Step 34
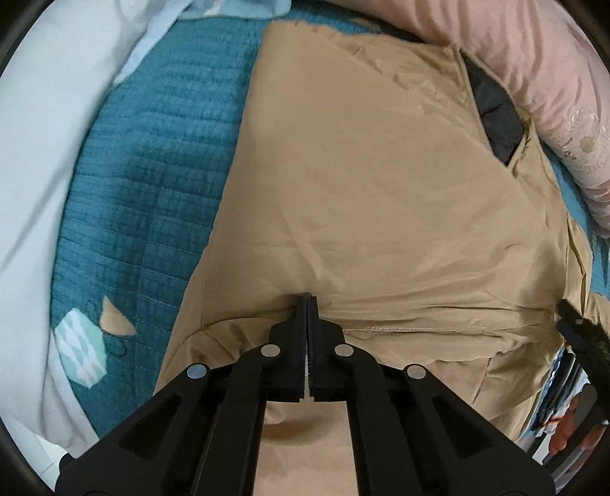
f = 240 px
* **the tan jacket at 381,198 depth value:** 12.1cm
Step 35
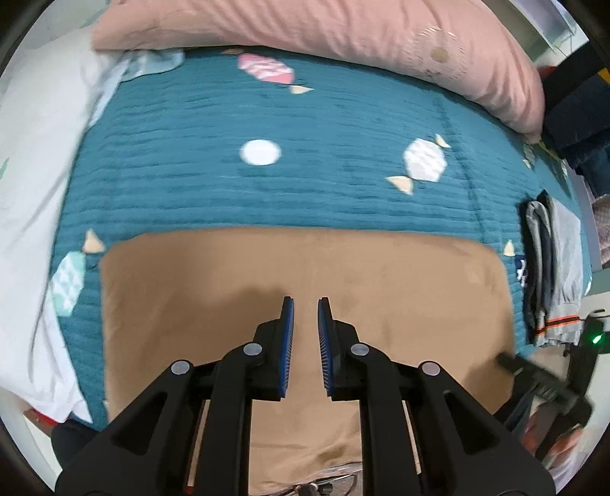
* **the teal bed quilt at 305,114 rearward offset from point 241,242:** 8.0cm
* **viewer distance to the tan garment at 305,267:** 19.2cm
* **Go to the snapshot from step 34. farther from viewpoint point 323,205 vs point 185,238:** point 185,238
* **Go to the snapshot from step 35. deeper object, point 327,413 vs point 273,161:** point 273,161
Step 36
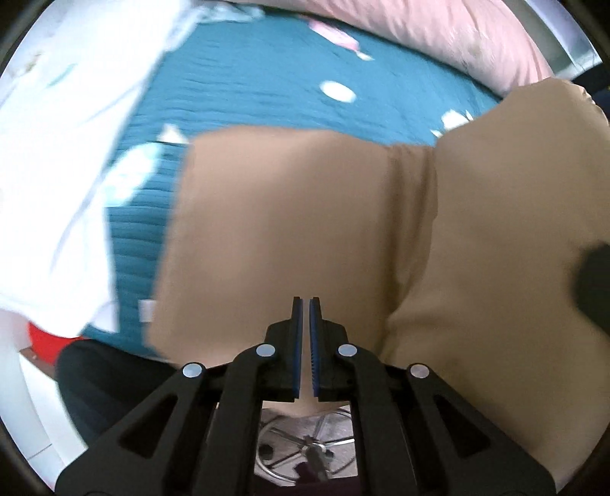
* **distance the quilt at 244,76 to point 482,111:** 49.1cm
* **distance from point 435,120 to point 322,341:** 39.0cm
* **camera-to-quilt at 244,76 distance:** 25.0cm
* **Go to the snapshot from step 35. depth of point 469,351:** 19.4cm
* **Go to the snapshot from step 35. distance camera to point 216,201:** 22.3cm
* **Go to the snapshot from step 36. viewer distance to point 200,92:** 23.4cm
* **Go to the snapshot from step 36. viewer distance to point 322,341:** 8.4cm
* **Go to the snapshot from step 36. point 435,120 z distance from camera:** 30.3cm
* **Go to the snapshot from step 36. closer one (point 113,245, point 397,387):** point 397,387
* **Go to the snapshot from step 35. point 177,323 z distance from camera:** 16.6cm
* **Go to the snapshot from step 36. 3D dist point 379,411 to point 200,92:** 34.7cm
